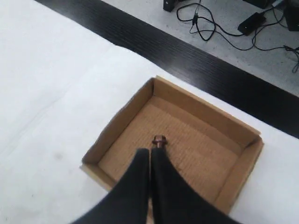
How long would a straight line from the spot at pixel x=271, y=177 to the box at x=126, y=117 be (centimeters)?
19.9

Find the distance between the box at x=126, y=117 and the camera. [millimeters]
304

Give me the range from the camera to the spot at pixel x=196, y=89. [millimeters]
344

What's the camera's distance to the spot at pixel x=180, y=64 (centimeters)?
36.7

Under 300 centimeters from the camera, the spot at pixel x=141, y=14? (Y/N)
Y

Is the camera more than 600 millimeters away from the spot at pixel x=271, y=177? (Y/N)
N

